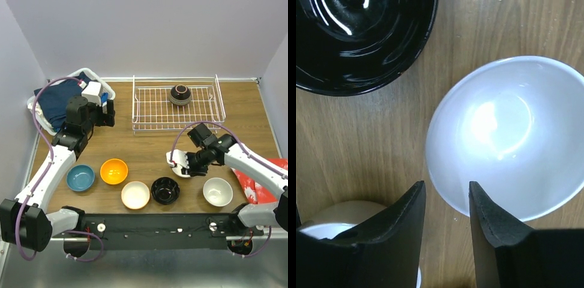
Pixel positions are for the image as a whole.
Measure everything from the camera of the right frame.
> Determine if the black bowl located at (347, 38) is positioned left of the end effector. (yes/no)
Yes
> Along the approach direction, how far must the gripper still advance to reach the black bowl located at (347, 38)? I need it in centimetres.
8.8 cm
